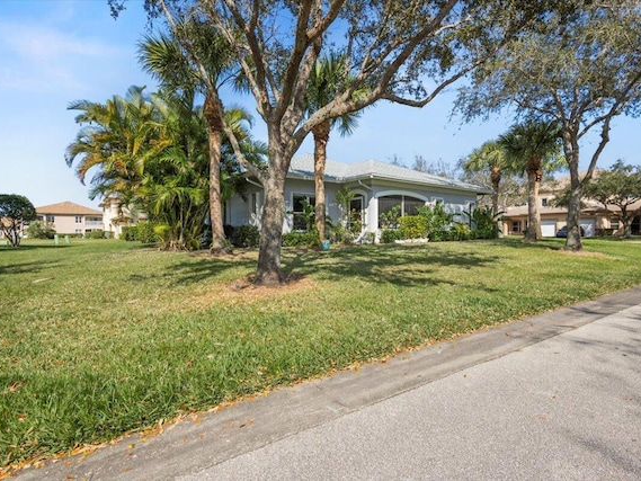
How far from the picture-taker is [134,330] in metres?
4.54

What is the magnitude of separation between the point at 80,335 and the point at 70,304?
75.4 inches

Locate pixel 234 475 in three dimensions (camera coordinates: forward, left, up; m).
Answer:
(2.07, 0.48, -1.31)

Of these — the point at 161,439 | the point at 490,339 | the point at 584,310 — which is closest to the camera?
the point at 161,439

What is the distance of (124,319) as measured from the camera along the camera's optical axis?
5.07 m

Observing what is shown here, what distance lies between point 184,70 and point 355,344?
9.67 m

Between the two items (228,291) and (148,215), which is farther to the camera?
(148,215)

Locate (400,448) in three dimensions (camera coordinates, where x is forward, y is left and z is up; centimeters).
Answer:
(226, -49, -128)

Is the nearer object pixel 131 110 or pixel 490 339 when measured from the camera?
pixel 490 339

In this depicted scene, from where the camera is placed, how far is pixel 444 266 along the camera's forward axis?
32.4ft

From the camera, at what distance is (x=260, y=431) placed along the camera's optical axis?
2497 mm

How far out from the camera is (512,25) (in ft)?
23.5

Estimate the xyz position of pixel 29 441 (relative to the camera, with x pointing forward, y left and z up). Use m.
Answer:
(2.36, 1.82, -1.26)

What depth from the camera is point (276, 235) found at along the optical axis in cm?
705

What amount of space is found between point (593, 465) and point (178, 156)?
13.4m

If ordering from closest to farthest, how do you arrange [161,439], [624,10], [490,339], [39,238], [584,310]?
[161,439], [490,339], [584,310], [624,10], [39,238]

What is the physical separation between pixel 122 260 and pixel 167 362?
376 inches

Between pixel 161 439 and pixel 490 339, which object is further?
pixel 490 339

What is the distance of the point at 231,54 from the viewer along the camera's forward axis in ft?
31.6

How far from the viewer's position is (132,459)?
2.25 metres

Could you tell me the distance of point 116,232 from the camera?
44.4 meters

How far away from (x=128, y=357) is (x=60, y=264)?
32.6 feet

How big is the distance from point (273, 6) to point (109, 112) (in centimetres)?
1214
